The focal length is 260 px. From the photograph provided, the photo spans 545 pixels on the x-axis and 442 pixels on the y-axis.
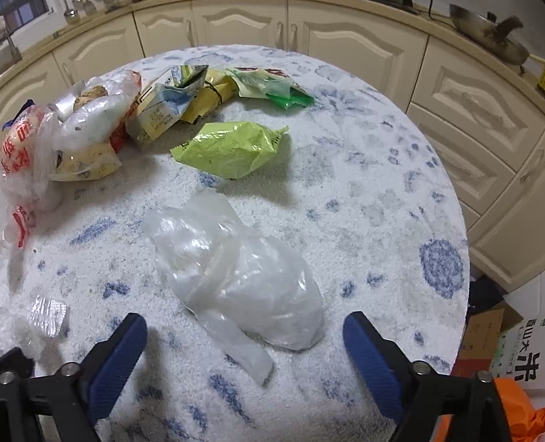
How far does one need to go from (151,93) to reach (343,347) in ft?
0.665

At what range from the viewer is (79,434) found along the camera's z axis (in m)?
0.031

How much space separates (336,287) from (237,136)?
94mm

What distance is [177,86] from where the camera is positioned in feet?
0.517

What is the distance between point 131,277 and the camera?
12.3 cm

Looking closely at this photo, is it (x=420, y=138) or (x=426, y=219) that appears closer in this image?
(x=426, y=219)

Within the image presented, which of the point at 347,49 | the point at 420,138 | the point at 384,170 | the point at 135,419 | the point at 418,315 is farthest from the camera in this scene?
the point at 347,49

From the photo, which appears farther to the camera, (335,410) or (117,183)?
(117,183)

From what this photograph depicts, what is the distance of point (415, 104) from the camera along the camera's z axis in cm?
59.1

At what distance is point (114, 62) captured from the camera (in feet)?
2.874

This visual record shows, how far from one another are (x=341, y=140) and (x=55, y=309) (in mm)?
232

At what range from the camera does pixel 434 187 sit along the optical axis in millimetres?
167

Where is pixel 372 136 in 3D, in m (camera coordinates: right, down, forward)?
(0.084, -0.071, 0.195)

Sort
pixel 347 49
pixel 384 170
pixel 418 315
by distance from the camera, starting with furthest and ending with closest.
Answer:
pixel 347 49, pixel 384 170, pixel 418 315

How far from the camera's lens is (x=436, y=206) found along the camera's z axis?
0.156 metres

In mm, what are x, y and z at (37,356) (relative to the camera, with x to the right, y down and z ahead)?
(-138, 78, 87)

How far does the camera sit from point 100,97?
0.403 ft

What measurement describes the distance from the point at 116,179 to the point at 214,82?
118mm

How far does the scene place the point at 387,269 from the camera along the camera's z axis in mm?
129

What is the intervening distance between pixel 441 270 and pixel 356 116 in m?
0.149

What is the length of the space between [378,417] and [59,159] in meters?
0.243

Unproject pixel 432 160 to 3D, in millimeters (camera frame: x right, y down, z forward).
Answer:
(137, -53, 184)

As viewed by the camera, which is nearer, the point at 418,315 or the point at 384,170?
the point at 418,315
